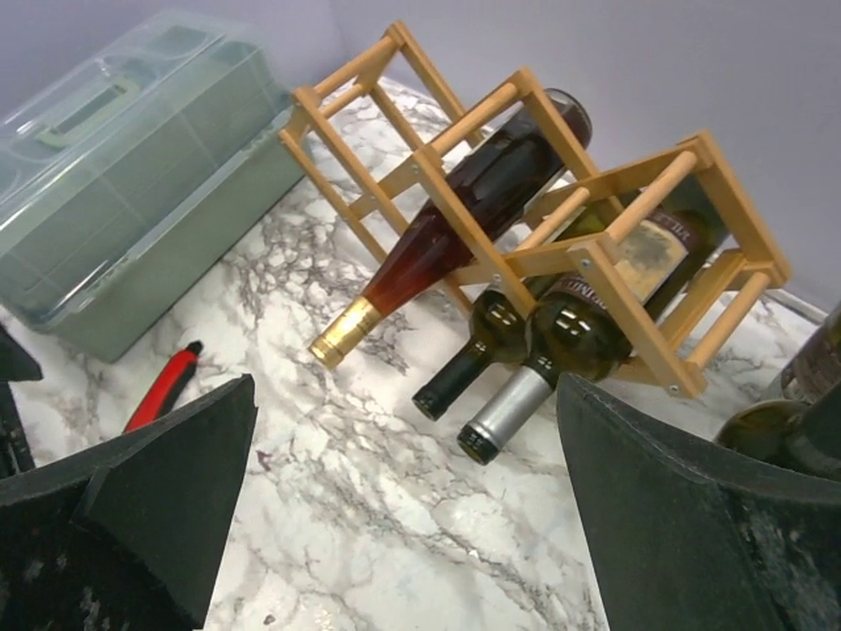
1. If the picture were rotated 270 degrees clockwise, would the gold foil cap located at (331, 347) appear below or above the wine bottle located at (790, 434)? Format: JSON
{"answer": "below"}
2. Which edge of the image, right or left, should be trimmed inward to remove the gold foil cap located at (331, 347) while keeping the wine bottle located at (790, 434)? Format: JSON
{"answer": "left"}
